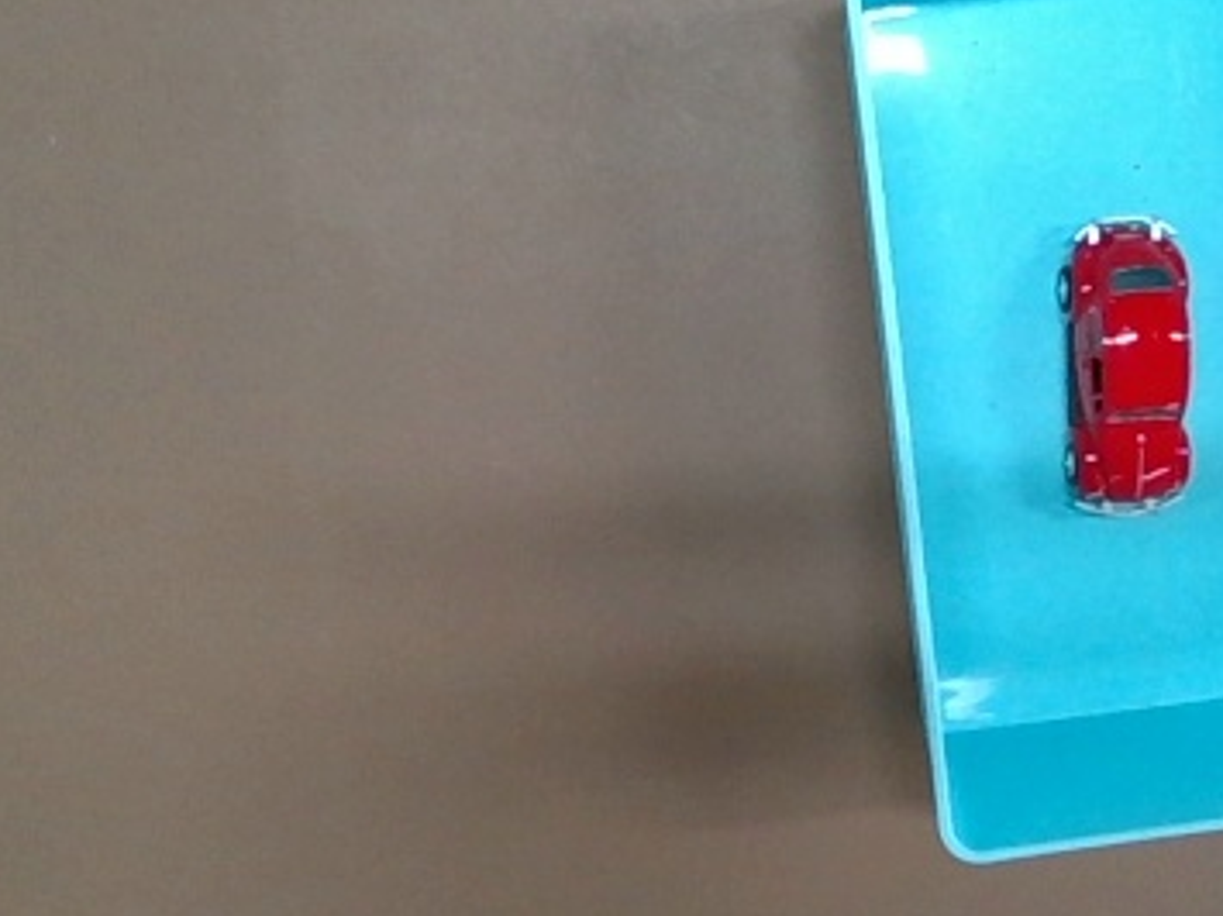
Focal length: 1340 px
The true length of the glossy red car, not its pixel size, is 11.1 centimetres.
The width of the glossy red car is 4.5 centimetres.
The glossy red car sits 49.3 centimetres from the camera.
